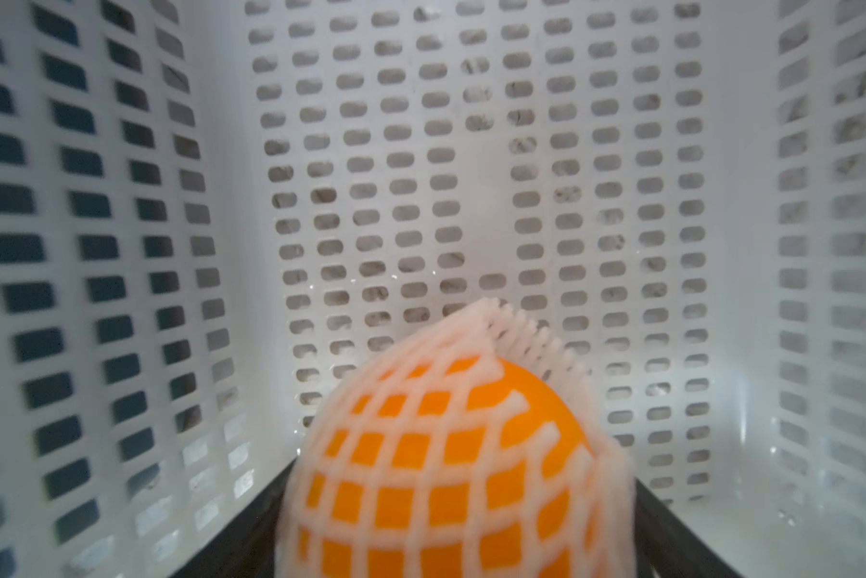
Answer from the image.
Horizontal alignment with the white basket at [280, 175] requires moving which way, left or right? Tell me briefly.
Left, no doubt.
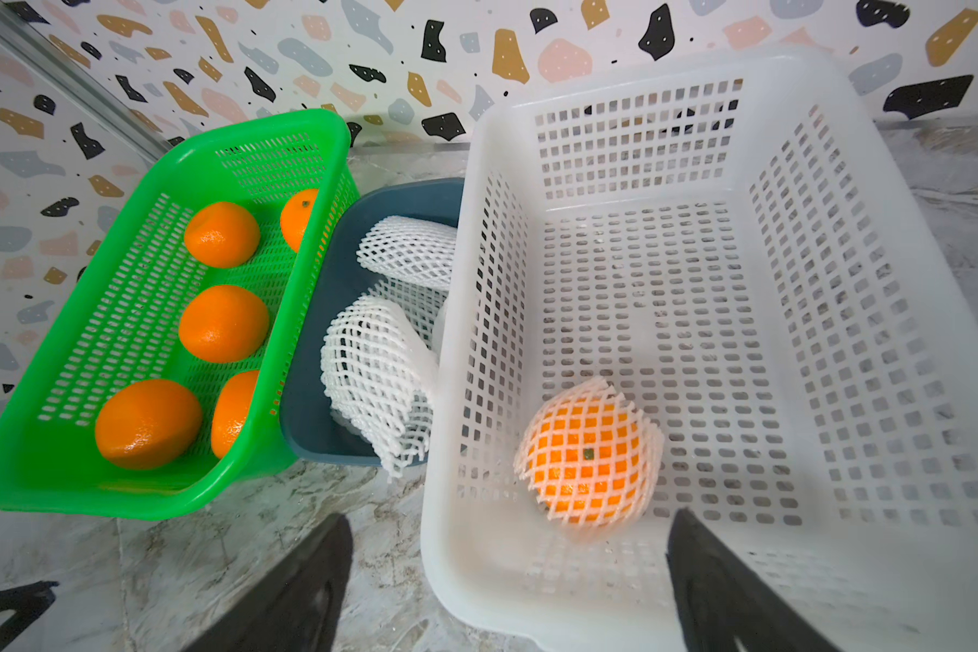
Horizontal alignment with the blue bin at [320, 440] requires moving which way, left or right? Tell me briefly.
Left, no doubt.
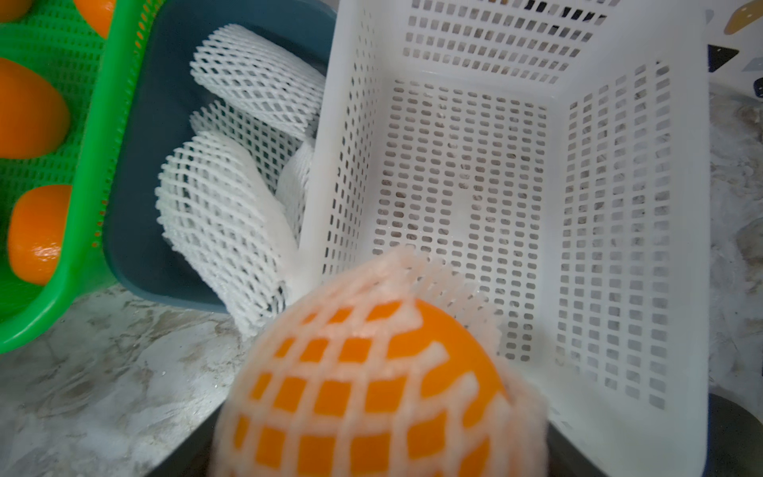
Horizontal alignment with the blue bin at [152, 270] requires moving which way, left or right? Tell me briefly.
Left, no doubt.
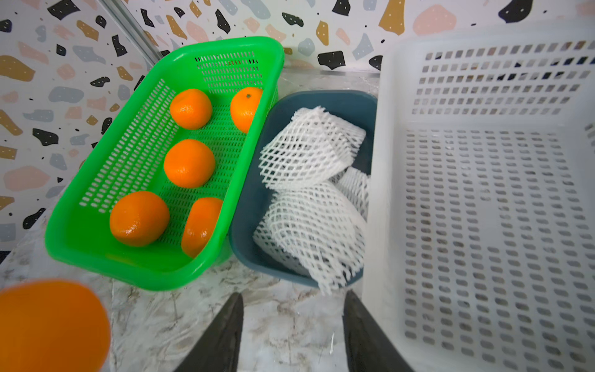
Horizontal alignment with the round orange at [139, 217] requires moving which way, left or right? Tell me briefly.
Left, no doubt.
